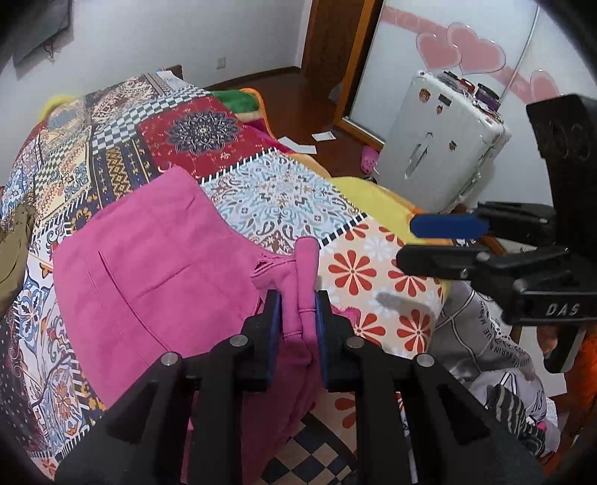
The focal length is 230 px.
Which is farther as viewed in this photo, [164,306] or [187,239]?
[187,239]

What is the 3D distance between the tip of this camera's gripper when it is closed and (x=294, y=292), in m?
0.018

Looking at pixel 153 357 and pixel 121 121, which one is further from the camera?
pixel 121 121

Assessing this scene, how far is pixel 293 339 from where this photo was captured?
104 mm

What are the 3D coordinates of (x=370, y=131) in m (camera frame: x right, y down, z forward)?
(0.406, -0.629, 1.175)

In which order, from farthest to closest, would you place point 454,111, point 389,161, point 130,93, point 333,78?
point 333,78 → point 389,161 → point 454,111 → point 130,93

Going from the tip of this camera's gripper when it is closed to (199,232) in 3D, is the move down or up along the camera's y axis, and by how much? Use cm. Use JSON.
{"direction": "up", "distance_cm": 4.1}

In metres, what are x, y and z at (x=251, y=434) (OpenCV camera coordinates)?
(-0.024, 0.098, 0.083)

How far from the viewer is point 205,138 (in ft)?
0.968

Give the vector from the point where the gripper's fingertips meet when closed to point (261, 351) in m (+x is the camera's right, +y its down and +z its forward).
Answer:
(-0.013, 0.004, -0.057)

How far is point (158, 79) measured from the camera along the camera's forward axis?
0.391m

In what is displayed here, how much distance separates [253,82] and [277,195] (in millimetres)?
1944

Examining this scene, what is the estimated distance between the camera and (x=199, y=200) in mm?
160

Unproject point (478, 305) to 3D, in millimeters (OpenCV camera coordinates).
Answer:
(263, 96, 253)

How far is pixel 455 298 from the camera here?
257 mm

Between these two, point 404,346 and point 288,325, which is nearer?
point 288,325

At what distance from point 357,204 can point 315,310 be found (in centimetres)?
16.7

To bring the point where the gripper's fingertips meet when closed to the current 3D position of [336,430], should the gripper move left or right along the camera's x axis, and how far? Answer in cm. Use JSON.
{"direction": "right", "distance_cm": 2.1}

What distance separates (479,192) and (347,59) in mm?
1437

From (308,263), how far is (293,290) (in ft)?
0.058

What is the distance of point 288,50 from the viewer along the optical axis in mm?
1629

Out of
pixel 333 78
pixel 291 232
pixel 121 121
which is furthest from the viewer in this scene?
pixel 333 78

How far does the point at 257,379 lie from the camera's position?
0.063 meters

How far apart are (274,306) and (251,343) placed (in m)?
0.028

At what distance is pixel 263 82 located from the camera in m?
1.634

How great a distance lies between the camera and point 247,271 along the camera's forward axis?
143 mm

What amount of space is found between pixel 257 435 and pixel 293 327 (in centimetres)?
6.4
